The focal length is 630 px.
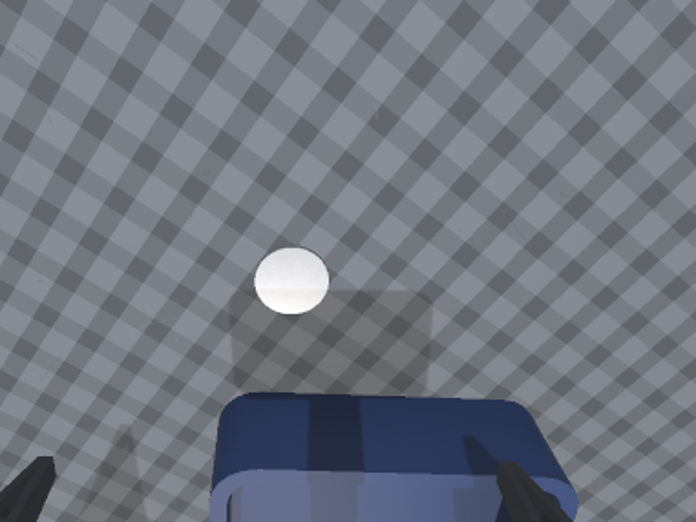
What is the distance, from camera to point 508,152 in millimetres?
188

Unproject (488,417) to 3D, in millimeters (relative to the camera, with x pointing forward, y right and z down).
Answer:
(215, 47, 54)

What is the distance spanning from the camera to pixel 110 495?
226 mm

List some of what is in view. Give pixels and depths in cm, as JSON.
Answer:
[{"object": "coin", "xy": [291, 280], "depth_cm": 19.5}]

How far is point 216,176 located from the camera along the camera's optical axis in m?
0.18

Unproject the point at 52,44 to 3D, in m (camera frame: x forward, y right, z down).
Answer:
(0.162, -0.077, -0.056)

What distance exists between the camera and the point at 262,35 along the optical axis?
167 millimetres

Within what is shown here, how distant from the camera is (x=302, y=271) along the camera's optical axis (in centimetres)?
19.4

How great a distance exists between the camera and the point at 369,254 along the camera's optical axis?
0.645 ft

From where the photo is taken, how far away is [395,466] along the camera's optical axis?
0.614 feet

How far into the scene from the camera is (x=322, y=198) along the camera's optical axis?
187 millimetres

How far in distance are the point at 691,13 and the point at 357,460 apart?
15.1cm

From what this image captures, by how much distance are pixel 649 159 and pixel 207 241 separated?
13.2 cm
